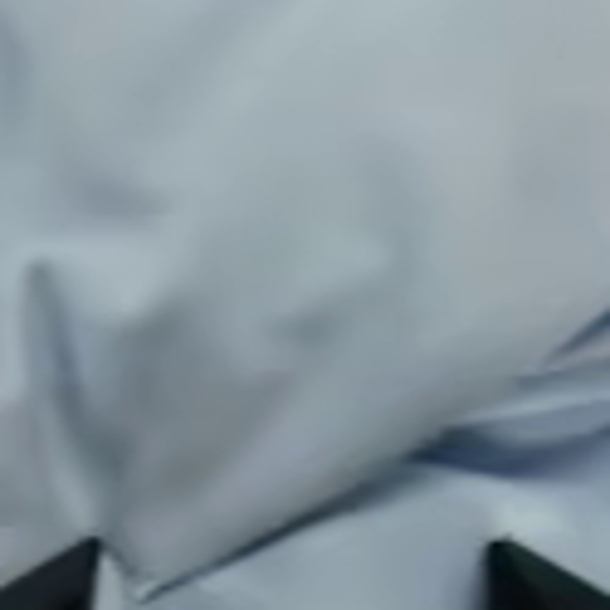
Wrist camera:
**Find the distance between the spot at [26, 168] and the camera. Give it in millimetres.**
218 millimetres.

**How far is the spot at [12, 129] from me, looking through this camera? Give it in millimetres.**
218 millimetres.

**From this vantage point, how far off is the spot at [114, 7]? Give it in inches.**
8.4 inches.

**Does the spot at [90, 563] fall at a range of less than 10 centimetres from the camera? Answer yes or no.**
No.

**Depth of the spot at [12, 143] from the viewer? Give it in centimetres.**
21.8 centimetres.

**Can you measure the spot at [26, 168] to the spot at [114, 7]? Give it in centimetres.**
3.5 centimetres.

